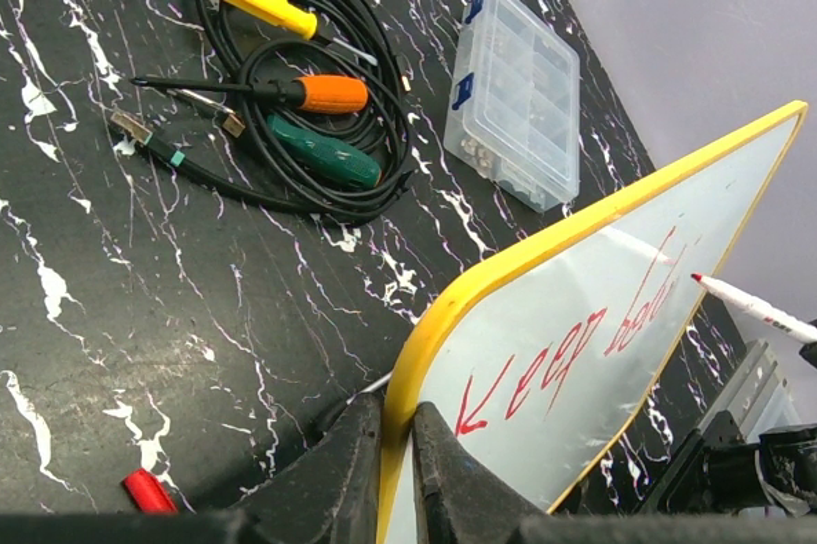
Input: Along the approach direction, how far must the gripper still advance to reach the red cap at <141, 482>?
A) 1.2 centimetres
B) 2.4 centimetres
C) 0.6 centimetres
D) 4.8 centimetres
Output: D)
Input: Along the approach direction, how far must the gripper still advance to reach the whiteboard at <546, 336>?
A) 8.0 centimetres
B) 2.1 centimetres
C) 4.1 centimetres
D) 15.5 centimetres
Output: C)
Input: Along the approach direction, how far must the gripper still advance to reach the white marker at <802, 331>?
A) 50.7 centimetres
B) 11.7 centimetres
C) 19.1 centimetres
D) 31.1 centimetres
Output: B)
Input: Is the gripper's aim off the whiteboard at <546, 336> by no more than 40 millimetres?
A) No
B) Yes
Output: A)
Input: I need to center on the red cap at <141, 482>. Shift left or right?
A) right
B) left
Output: B)
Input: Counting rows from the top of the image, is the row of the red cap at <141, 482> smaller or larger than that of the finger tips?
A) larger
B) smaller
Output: A)
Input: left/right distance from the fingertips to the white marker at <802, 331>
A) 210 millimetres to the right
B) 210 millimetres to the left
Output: A)
